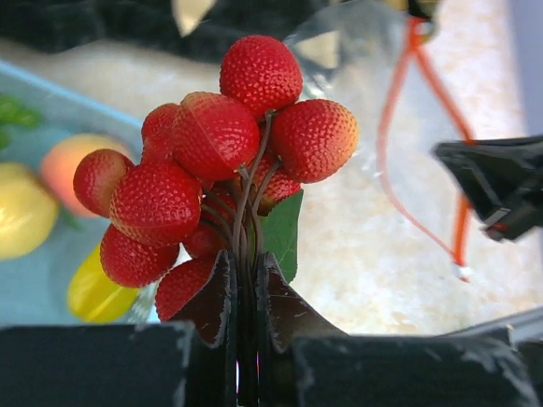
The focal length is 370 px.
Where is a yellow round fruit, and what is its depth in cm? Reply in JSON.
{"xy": [97, 300], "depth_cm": 31.7}
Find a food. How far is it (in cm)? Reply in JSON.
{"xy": [2, 213], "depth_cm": 27.9}
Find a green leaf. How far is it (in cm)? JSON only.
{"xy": [279, 227], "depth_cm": 17.2}
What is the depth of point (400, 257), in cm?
53.3
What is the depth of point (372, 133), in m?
0.54
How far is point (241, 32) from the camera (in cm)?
37.2
